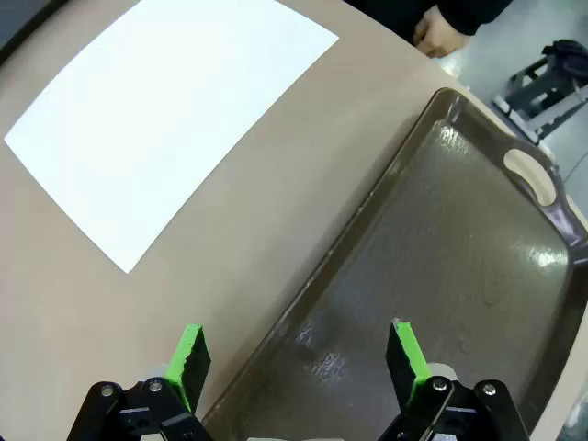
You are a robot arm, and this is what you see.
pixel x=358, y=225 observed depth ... 261 mm
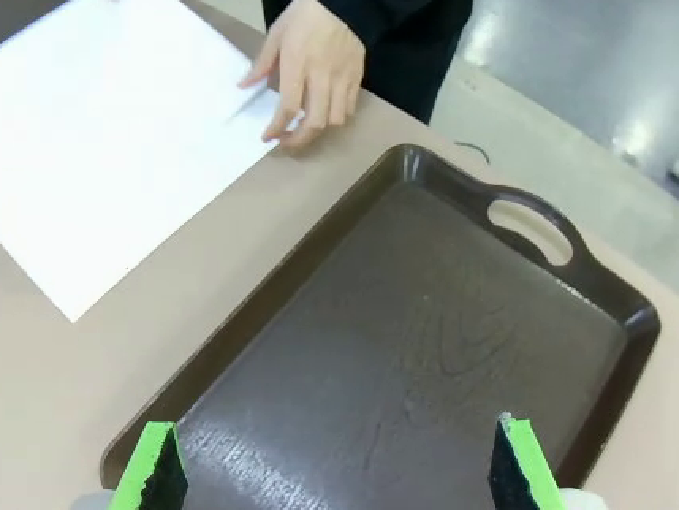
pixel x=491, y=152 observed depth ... 1744 mm
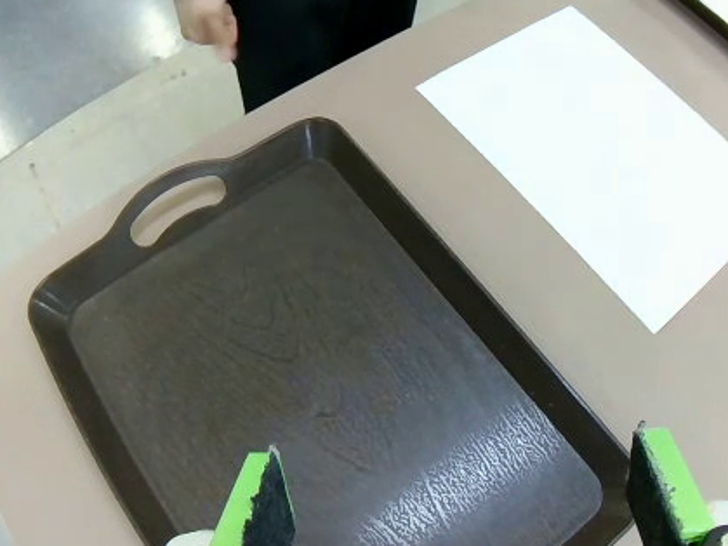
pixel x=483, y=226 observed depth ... 484 mm
